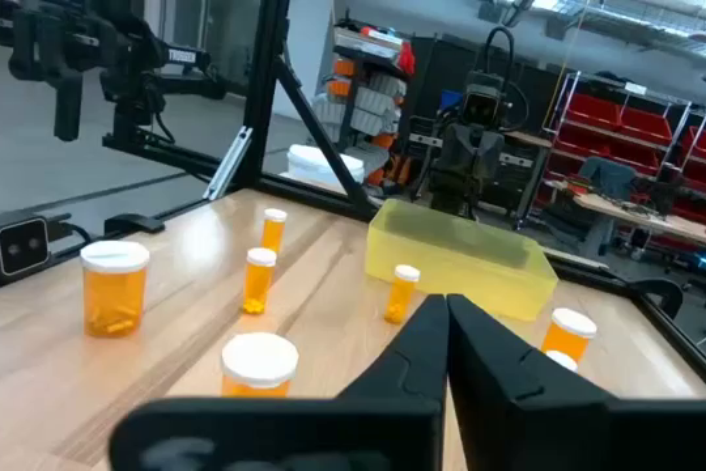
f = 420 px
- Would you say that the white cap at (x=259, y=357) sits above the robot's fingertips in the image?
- no
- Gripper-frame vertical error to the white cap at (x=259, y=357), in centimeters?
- 10.3 cm down
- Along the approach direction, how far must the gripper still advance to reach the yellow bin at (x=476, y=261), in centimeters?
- 39.0 cm
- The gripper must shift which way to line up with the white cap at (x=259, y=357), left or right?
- left
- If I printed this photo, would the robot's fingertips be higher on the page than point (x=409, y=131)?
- no
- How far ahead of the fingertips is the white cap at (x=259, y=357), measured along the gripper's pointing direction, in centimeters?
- 11.8 cm
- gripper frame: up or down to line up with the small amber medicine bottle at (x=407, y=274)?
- down
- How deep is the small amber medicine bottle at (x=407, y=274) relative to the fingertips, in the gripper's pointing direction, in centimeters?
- 30.8 cm
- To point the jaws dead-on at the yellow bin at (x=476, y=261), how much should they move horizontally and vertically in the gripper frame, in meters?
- 0.081 m to the right / 0.160 m down
